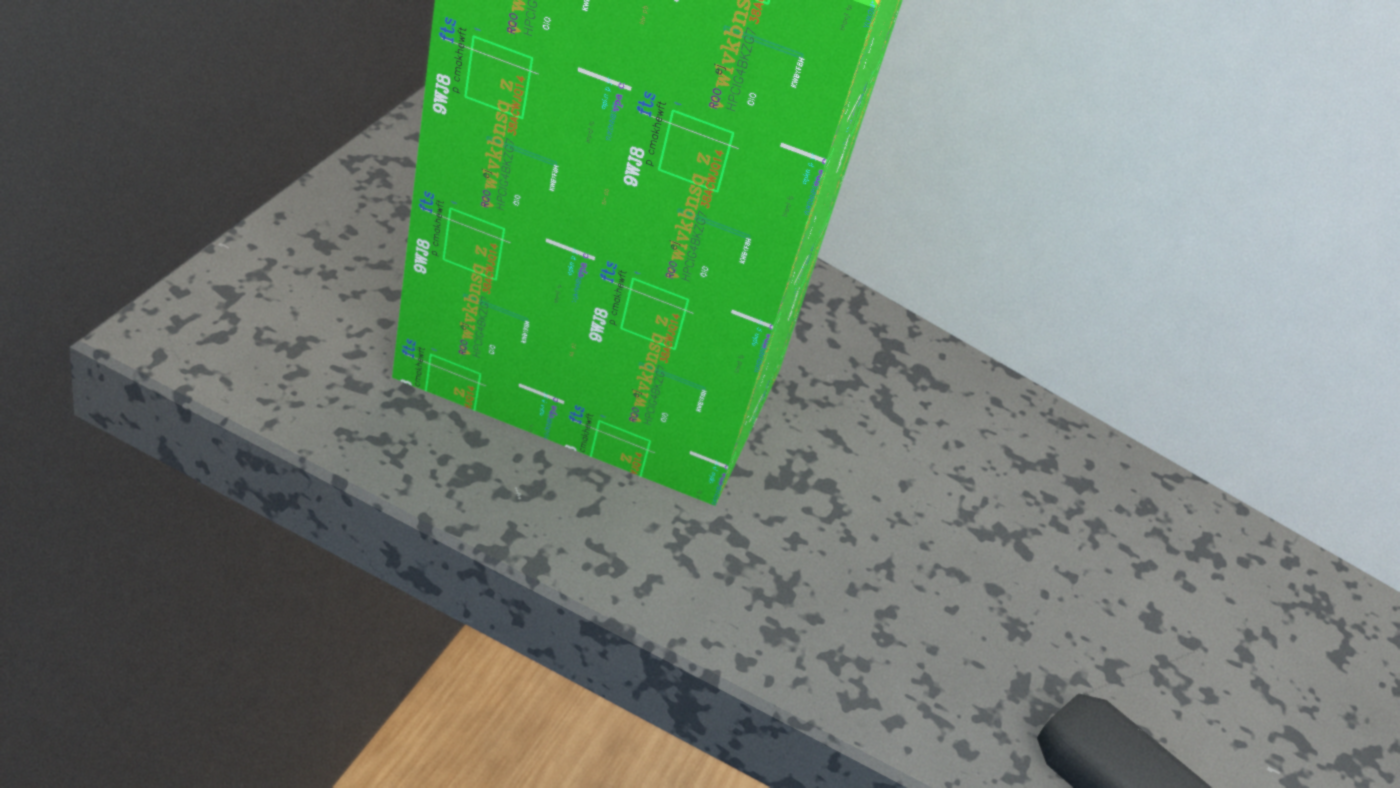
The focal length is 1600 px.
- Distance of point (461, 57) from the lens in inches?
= 14.9
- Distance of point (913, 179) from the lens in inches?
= 19.7
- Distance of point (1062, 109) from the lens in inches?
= 18.2
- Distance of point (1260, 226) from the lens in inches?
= 17.5
